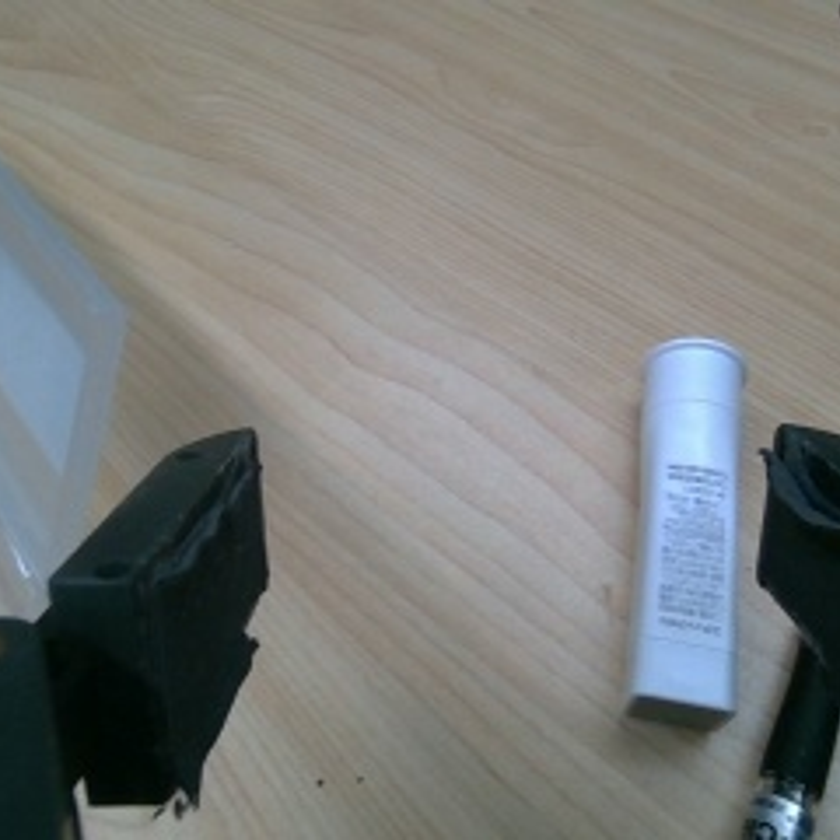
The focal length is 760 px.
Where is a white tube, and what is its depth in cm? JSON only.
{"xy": [687, 526], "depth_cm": 16.4}
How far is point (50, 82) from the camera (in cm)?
31.6
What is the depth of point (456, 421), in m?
0.209
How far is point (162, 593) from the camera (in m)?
0.068
